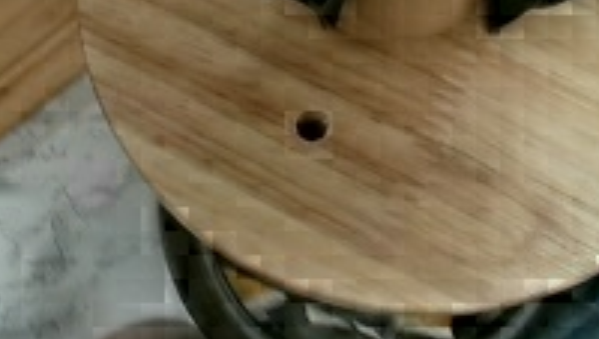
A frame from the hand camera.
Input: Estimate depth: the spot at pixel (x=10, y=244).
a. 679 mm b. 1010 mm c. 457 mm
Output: c.
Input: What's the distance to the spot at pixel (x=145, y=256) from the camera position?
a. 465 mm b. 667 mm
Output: a.
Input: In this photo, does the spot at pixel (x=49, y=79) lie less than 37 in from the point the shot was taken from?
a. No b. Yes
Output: b.
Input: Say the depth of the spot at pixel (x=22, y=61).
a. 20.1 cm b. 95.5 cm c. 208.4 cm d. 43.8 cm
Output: d.
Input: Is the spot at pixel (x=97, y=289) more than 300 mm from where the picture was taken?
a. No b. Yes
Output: b.
